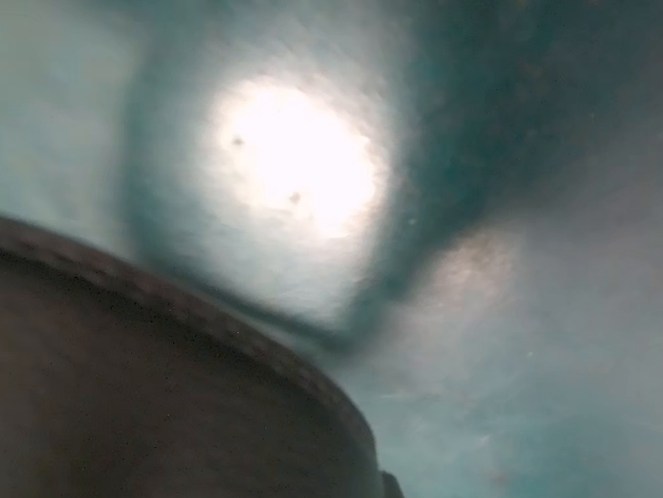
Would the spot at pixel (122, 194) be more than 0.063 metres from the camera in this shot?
Yes
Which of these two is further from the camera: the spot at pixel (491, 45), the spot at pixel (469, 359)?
spot at pixel (469, 359)
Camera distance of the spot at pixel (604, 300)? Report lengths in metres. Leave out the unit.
0.105
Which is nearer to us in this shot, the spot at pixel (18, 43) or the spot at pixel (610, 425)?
spot at pixel (18, 43)
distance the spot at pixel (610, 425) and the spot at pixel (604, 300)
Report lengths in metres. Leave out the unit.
0.045
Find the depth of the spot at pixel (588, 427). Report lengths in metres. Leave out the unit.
0.129
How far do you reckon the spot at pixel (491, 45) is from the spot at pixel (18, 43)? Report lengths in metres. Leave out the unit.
0.107
